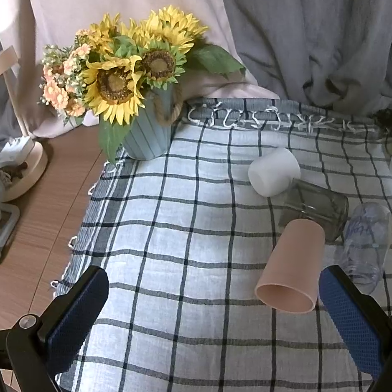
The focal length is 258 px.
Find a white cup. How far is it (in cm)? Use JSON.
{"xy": [273, 172], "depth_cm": 38.2}
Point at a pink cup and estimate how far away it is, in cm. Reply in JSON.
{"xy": [294, 267], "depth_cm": 26.8}
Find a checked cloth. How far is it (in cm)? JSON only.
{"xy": [175, 237], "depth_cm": 37.3}
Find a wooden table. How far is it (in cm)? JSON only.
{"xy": [41, 229], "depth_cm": 39.3}
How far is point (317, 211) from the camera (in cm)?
33.7
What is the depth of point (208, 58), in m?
0.406
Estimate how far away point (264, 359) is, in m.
0.258
